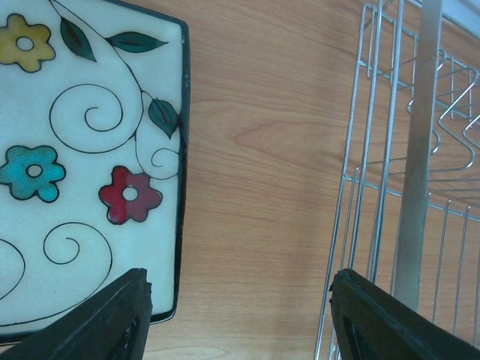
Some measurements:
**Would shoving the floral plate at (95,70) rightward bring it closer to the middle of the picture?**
yes

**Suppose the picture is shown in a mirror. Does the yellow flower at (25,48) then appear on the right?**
yes

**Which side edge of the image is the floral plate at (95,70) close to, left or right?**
left

